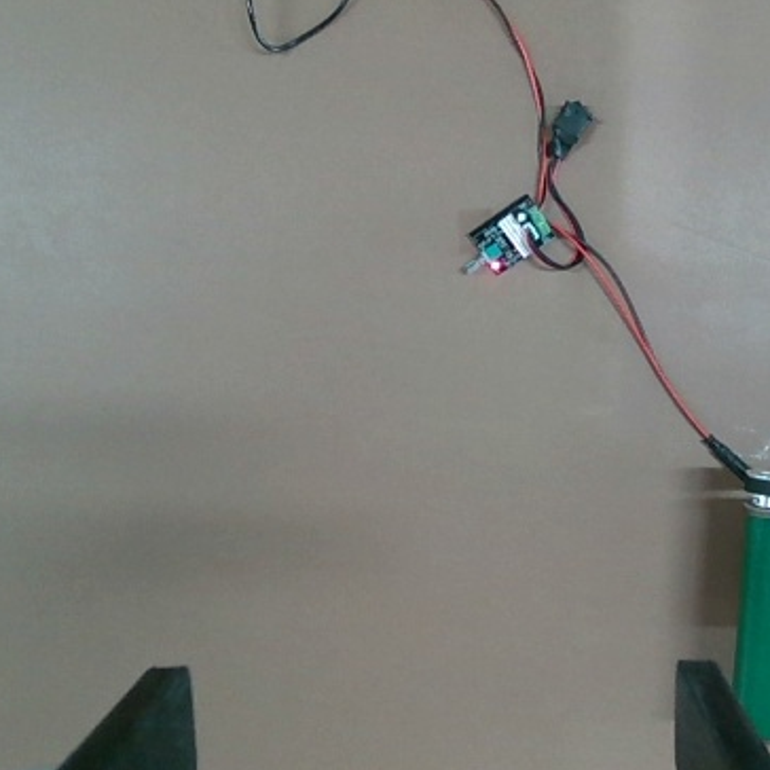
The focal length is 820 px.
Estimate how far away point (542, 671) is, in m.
0.60
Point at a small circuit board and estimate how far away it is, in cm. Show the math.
Location: (506, 237)
Edges: (464, 269), (542, 214)
Apparent size = √((542 − 464)² + (269 − 214)²) = 95 px
Physical size ≈ 6.5 cm
Distance = focal length × physical size ÷ apparent size = 820 × 6.5 ÷ 95 = 56.1 cm
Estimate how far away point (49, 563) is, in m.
0.57
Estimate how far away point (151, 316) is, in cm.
56.3
